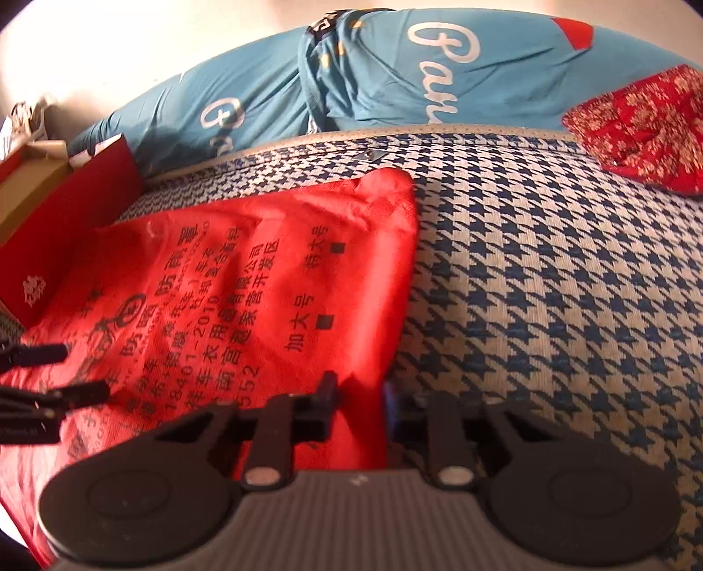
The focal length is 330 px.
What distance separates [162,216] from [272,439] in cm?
33.5

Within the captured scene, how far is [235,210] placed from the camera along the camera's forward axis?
0.299 meters

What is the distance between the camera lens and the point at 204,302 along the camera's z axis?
0.229m

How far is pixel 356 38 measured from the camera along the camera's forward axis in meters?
0.301

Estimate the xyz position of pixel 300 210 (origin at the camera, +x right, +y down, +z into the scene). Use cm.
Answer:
(-5.1, -8.0, 27.1)

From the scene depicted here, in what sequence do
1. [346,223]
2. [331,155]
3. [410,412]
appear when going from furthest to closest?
[331,155]
[346,223]
[410,412]

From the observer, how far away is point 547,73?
266 millimetres

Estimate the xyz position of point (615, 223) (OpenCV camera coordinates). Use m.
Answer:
(0.209, -0.066, 0.202)

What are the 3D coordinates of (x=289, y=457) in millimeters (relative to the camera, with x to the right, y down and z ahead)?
(-15, 33, 65)

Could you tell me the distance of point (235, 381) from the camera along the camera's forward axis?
0.595 feet

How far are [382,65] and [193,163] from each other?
1.056 feet

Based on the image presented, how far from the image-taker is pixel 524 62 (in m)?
0.268

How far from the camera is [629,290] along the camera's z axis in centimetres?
16.5

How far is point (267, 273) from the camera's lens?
0.236m

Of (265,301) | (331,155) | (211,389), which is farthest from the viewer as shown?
(331,155)

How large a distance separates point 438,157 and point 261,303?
226 millimetres

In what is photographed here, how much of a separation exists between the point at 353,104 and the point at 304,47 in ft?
0.348

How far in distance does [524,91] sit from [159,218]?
44.4 cm

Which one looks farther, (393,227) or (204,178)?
(204,178)

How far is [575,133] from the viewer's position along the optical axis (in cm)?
28.1

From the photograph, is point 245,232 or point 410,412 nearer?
point 410,412

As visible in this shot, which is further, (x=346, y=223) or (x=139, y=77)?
(x=139, y=77)
